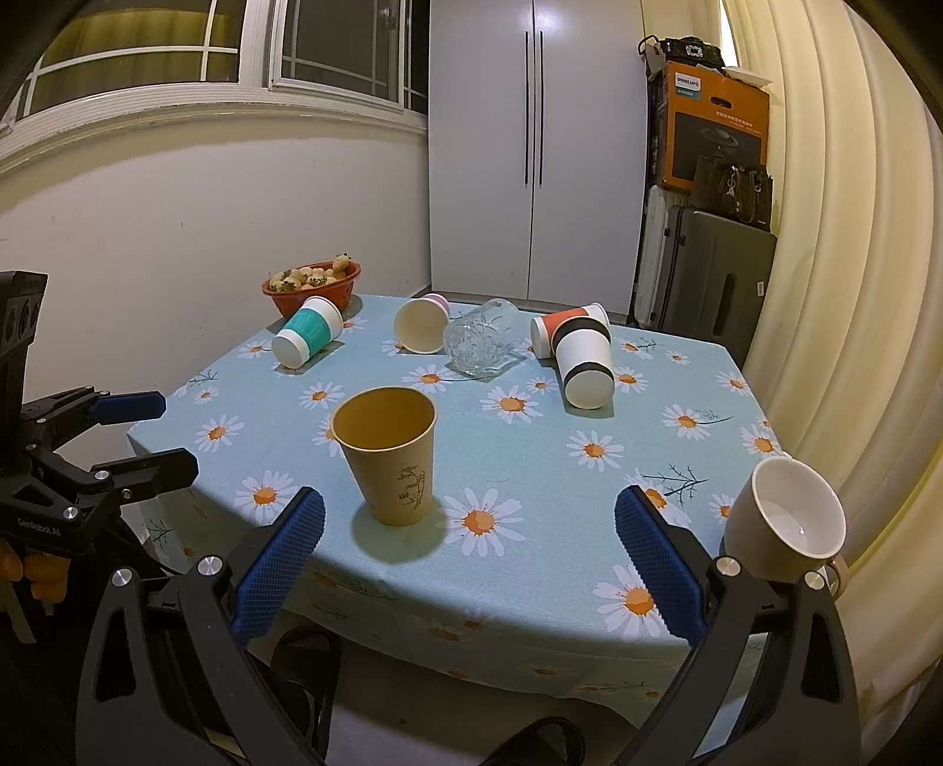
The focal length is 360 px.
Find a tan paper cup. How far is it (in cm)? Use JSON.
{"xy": [420, 323], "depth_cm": 46.5}
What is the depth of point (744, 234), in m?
0.818
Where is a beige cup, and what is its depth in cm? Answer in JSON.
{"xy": [381, 429], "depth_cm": 26.4}
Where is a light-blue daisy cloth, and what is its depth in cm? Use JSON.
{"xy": [515, 586], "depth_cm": 21.5}
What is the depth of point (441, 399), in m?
0.397
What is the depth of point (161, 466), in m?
0.112
